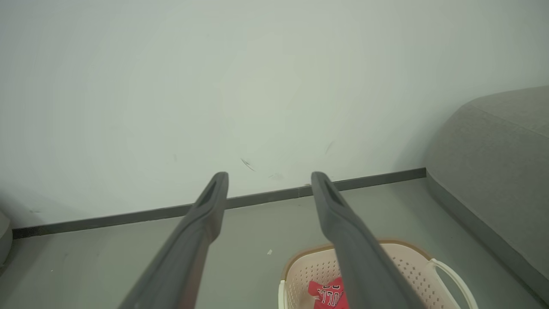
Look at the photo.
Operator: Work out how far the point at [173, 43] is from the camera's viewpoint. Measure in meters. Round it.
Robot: 0.47 meters.
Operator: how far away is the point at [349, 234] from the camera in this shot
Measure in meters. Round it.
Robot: 0.07 meters.
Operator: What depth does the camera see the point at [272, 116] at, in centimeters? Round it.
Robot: 58 centimeters.
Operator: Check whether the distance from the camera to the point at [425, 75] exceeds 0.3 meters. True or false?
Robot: True.
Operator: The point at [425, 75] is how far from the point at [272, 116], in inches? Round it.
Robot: 17 inches.
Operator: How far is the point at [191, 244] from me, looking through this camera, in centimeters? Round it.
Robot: 7 centimeters.
